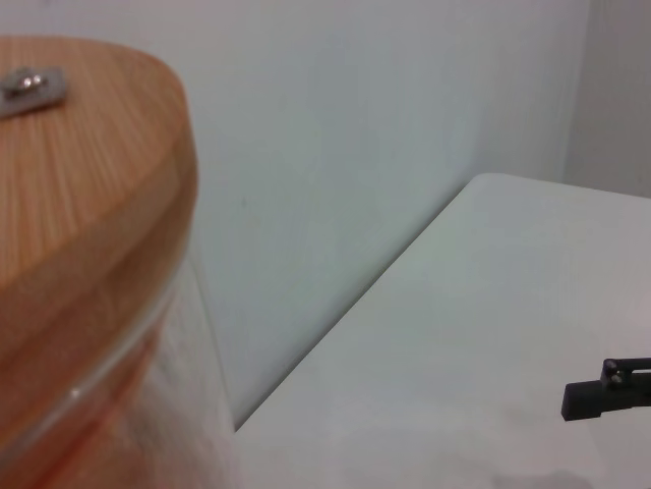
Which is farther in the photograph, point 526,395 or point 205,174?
point 526,395

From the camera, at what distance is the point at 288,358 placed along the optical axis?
0.494 metres

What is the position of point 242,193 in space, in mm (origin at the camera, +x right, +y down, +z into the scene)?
(-49, -34, 397)

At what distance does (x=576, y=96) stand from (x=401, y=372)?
83.3 cm

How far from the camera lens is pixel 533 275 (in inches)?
23.04

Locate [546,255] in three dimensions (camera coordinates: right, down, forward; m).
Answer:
(0.224, 0.008, 0.613)

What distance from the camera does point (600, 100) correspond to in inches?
43.32

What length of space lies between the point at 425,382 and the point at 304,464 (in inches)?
4.55

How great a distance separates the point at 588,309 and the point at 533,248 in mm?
102

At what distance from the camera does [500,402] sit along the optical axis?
0.452 meters

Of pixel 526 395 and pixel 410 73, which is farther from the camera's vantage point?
pixel 410 73

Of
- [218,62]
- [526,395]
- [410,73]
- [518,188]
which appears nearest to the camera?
[218,62]

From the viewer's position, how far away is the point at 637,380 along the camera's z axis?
0.969 feet

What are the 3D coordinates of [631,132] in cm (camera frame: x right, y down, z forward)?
(54.5, -19.9, 109.3)

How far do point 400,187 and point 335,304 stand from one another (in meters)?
0.136

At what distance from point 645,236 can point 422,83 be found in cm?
27.9

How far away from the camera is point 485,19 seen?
676mm

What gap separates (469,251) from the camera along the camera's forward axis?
62.7 cm

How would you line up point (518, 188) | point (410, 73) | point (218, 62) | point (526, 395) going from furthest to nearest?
point (518, 188)
point (410, 73)
point (526, 395)
point (218, 62)

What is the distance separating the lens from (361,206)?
1.765 feet

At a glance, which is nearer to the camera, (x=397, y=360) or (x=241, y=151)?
(x=241, y=151)

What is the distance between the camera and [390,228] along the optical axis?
60.0 centimetres

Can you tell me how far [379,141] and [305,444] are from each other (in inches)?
10.27
